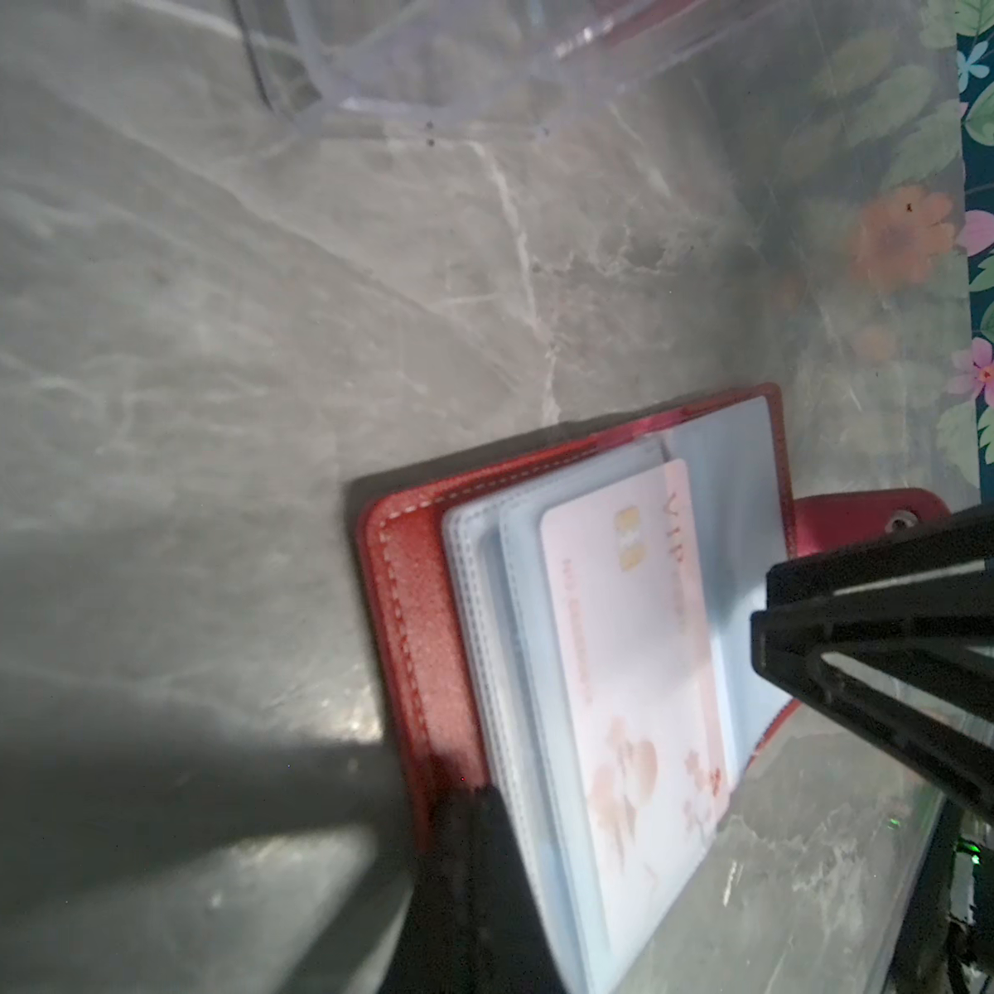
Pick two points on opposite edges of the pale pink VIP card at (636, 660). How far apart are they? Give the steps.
Physical span ≈ 9.3 cm
Edges: (611, 486), (672, 898)
Apparent span = sqrt((672 - 611)^2 + (898 - 486)^2) = 416 px
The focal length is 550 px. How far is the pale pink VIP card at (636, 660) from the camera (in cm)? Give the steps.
Depth = focal length * physical span / apparent span = 550 * 9.3 / 416 = 12.3 cm
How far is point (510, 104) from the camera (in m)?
0.113
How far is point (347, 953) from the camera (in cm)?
8.6
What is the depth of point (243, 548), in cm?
7.8
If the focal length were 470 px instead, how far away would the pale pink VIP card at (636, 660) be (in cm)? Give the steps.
Depth = focal length * physical span / apparent span = 470 * 9.3 / 416 = 10.5 cm
